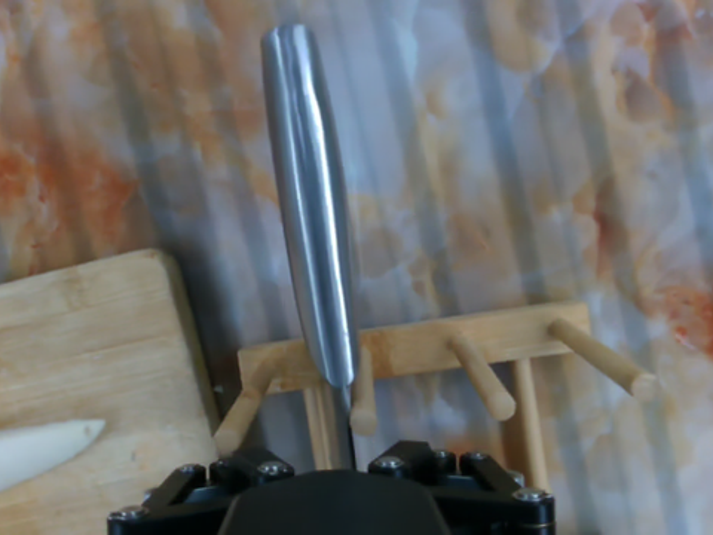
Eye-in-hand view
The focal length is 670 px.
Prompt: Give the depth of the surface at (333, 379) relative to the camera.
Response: 8.7 inches

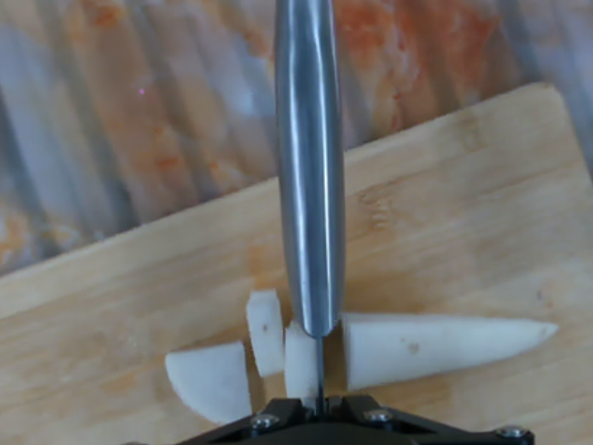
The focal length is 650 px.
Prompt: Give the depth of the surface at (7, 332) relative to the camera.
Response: 12.4 inches

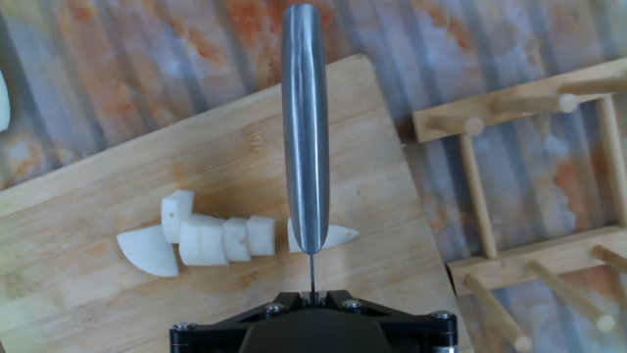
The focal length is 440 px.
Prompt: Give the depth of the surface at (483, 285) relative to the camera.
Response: 11.8 inches

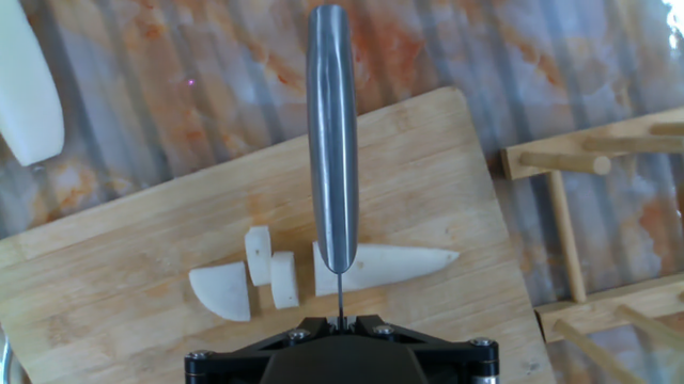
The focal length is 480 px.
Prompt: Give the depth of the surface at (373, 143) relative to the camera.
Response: 12.6 inches

